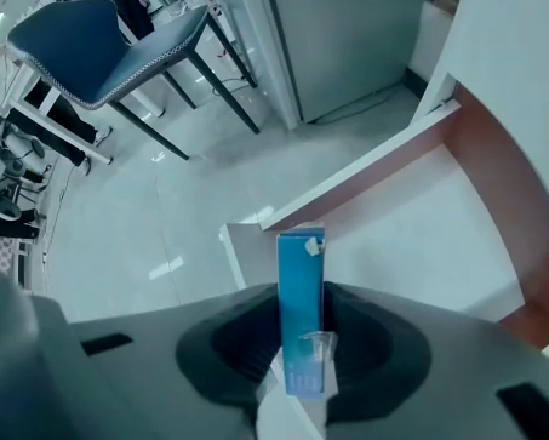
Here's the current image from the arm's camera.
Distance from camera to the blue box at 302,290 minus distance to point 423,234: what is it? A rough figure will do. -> -110 mm
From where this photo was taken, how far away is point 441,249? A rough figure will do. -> 189 mm
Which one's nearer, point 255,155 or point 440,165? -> point 440,165
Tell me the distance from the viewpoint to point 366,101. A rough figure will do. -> 549 mm
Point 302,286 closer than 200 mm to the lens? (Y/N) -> Y
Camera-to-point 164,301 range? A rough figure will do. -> 671 mm
